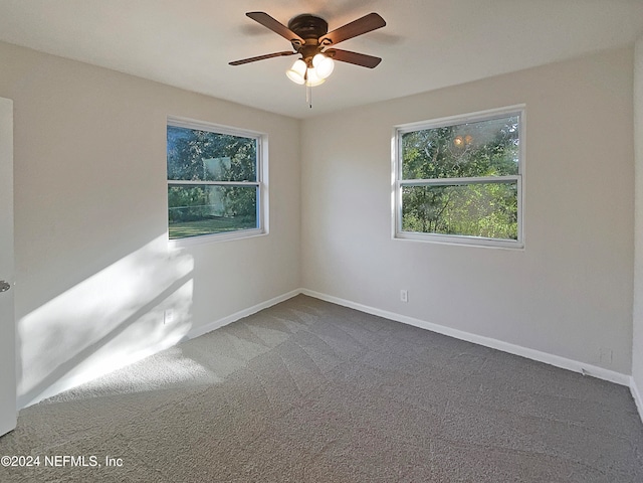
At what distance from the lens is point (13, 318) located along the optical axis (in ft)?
6.79

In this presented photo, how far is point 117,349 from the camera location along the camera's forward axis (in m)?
2.85

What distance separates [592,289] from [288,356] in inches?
98.2

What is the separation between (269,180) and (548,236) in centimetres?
297

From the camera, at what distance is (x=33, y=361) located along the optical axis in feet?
7.80

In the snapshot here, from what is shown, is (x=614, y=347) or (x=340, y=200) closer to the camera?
(x=614, y=347)

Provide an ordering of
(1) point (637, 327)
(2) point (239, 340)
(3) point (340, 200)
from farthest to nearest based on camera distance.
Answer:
(3) point (340, 200)
(2) point (239, 340)
(1) point (637, 327)

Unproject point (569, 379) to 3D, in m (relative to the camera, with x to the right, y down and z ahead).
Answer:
(1.89, 1.06, 2.59)

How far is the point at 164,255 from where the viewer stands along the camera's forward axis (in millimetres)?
3156

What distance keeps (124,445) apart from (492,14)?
3.25 m

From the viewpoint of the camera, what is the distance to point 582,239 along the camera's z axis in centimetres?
263

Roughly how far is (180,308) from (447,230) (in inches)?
110

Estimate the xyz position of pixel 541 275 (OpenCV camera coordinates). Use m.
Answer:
(1.84, 0.28, 2.85)

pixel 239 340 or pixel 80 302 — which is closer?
pixel 80 302

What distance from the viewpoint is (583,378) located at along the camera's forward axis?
2.61 m

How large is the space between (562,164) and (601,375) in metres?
1.66

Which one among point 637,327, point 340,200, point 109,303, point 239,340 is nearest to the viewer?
point 637,327

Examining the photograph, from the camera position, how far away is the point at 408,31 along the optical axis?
2.13 meters

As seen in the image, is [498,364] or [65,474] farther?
[498,364]

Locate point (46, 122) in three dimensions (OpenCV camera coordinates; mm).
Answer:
(-1925, -834, 2375)

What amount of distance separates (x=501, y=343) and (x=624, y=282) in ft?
3.45

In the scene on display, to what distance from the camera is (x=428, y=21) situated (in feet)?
6.59

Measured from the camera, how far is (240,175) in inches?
157
